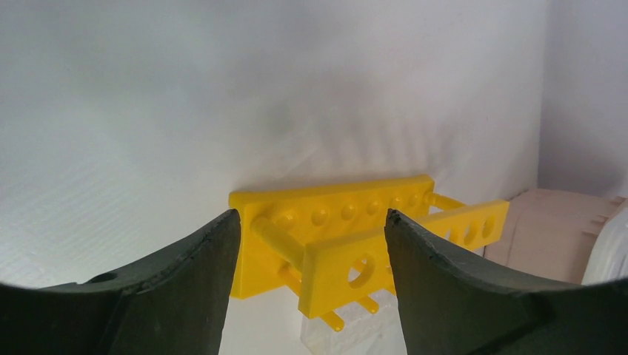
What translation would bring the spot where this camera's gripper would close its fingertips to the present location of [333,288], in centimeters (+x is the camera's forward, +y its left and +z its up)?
(1.6, -1.1, -4.0)

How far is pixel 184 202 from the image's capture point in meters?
0.196

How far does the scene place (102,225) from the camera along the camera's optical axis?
171mm

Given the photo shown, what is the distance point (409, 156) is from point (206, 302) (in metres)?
0.274

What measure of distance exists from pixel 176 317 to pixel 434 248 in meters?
0.074

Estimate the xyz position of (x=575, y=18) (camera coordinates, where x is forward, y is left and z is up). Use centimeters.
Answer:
(45.2, -37.3, 23.0)

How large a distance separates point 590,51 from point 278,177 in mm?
523

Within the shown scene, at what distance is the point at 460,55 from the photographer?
0.343 meters

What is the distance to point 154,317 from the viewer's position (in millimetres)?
69

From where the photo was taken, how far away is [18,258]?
0.153m

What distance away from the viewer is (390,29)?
26.9 centimetres

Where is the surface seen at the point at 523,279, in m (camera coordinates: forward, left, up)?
(0.068, -0.045, -0.022)

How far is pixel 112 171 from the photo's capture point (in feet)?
0.550

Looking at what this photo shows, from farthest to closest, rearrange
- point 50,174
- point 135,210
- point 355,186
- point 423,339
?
point 355,186 → point 135,210 → point 50,174 → point 423,339

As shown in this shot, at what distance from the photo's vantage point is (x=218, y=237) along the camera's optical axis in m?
0.113

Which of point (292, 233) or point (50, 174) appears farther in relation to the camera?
point (292, 233)

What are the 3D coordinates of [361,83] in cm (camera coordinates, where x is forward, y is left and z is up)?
(26.3, -3.8, 7.9)

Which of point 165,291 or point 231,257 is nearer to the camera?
point 165,291

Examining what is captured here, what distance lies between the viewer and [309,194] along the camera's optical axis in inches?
9.45

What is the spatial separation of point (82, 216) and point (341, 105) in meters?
0.186

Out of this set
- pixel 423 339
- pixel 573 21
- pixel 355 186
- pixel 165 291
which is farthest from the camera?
pixel 573 21

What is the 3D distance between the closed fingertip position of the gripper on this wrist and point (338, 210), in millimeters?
113

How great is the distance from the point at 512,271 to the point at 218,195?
0.173 meters

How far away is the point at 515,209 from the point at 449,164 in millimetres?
187

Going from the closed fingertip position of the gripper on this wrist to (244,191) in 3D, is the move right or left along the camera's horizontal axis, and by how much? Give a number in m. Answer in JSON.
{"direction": "left", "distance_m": 0.048}

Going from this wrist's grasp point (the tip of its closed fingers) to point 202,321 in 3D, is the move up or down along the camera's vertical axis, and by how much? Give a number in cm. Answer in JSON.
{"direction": "down", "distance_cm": 2.6}

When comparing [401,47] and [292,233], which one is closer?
[292,233]
